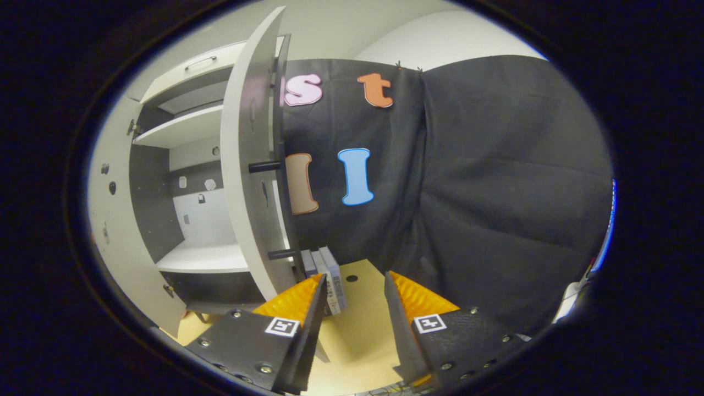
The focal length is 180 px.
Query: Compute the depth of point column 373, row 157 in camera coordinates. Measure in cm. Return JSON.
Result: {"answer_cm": 47.1}
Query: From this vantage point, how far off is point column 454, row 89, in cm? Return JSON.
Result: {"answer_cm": 36.7}
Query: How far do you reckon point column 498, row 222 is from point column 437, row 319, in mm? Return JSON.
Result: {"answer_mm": 390}
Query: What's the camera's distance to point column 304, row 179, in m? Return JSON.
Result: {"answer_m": 0.424}
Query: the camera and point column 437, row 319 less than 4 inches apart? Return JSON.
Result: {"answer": true}
